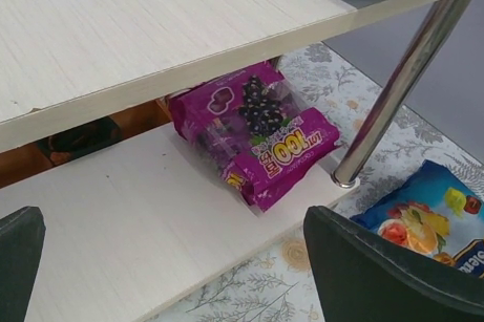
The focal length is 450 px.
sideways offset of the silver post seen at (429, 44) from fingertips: right by 22.0 cm
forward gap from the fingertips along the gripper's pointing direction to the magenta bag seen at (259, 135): 25.8 cm
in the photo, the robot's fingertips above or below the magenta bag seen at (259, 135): below
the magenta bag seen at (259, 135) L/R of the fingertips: right
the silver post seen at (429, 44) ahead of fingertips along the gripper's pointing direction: 24.6 cm
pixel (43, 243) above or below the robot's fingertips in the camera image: below
